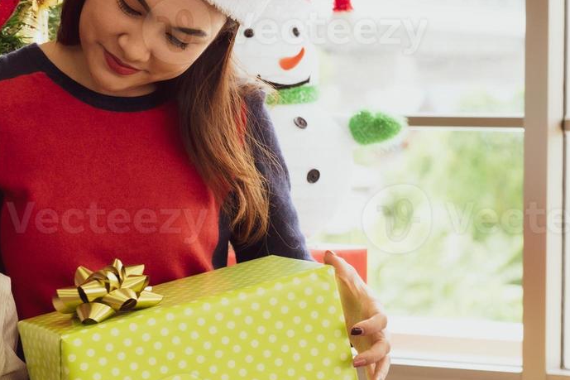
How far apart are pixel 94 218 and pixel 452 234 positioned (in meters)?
1.44

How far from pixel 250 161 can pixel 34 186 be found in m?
0.31

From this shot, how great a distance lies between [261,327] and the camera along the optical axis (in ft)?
4.95

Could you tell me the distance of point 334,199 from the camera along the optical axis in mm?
2535

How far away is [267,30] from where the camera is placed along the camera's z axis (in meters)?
2.47

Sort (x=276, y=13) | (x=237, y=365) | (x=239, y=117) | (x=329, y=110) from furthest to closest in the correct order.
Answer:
(x=329, y=110) → (x=276, y=13) → (x=239, y=117) → (x=237, y=365)

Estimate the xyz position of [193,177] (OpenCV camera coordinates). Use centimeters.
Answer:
(-12, -2, 171)

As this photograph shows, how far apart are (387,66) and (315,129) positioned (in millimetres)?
438

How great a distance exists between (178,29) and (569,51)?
4.18 feet

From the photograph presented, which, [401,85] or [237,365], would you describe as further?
[401,85]

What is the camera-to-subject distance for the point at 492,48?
2804mm

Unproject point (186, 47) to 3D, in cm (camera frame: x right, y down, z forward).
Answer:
(-13, -18, 162)

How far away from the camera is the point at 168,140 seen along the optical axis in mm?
1710

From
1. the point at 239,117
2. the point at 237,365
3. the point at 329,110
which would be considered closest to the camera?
the point at 237,365

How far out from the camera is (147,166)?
1.68 m

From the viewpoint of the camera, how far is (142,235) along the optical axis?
1.67 m

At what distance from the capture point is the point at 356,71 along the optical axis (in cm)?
291

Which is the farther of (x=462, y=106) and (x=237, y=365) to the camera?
(x=462, y=106)

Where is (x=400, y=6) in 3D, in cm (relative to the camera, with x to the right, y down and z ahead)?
(26, -41, 290)

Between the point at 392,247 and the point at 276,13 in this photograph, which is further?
the point at 392,247

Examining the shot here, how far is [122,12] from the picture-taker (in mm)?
1602

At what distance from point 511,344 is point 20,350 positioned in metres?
1.44

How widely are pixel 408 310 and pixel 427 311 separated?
46 millimetres
